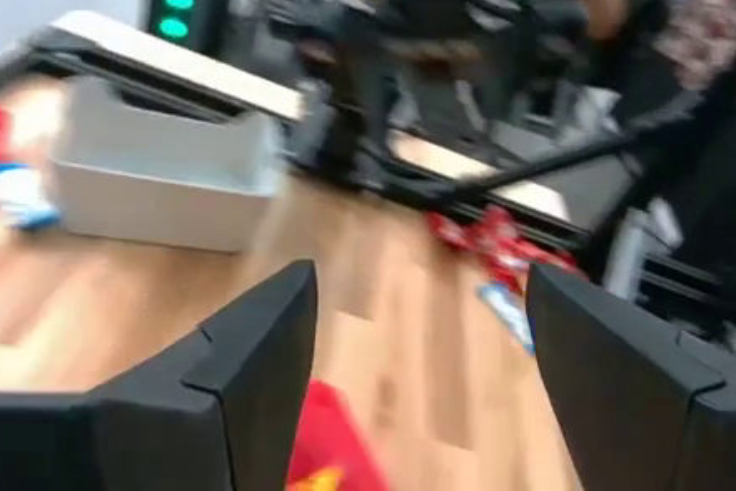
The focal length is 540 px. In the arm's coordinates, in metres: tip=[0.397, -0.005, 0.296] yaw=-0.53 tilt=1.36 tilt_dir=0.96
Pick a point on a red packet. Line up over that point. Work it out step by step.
Red packet: at (332, 465)
Going straight down, the gripper lands: below the image
Error right in the image: about 0.052 m
Error up in the image: about 0.120 m
Image right, in the arm's axes = (cos(yaw), sin(yaw)) = (cos(-0.53), sin(-0.53)) = (0.863, -0.506)
Image up, in the arm's axes = (-sin(yaw), cos(yaw)) = (0.506, 0.863)
Move = error right * image right + error up * image up = 0.052 * (0.863, -0.506) + 0.120 * (0.506, 0.863) = (0.106, 0.077) m
Goal = tip + move = (0.397, -0.005) + (0.106, 0.077) = (0.503, 0.072) m
Distance to move = sqrt(0.106^2 + 0.077^2) = 0.131 m
Lined up already (within 0.02 m)? 0.131 >= 0.02, so no
